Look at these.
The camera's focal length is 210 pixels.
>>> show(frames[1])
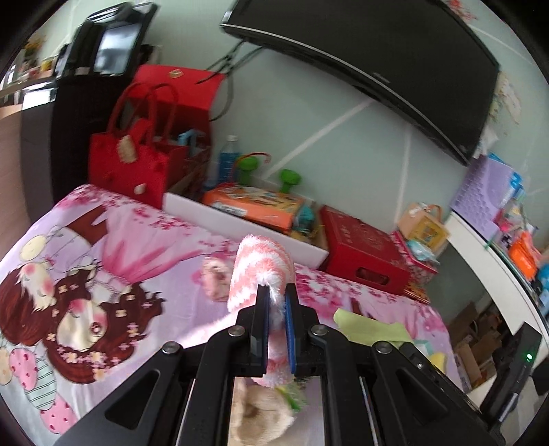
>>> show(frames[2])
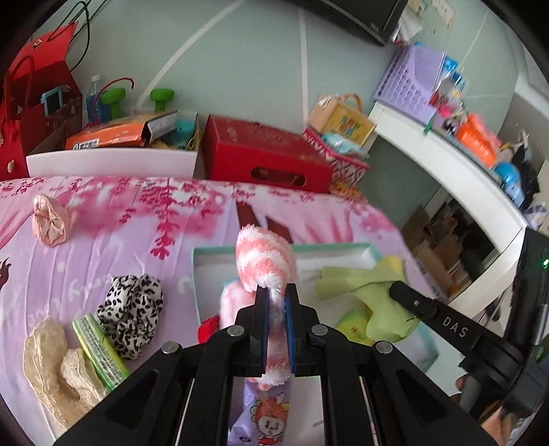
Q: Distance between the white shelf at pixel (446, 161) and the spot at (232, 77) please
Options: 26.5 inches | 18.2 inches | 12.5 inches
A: 26.5 inches
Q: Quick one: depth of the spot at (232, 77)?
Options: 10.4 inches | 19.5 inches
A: 19.5 inches
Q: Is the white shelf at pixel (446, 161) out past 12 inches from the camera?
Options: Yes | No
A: Yes
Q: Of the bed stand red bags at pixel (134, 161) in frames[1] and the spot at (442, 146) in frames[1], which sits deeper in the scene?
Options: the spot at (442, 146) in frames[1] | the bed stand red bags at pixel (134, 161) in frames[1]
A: the spot at (442, 146) in frames[1]
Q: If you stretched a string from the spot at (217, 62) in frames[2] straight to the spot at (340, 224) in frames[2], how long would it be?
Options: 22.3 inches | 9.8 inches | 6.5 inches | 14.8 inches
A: 22.3 inches
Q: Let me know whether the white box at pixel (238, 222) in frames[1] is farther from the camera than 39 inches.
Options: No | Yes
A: No
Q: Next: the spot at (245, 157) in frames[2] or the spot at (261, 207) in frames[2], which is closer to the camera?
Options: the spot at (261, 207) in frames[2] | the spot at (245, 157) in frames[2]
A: the spot at (261, 207) in frames[2]
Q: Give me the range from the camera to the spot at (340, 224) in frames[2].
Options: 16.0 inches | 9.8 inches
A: 16.0 inches
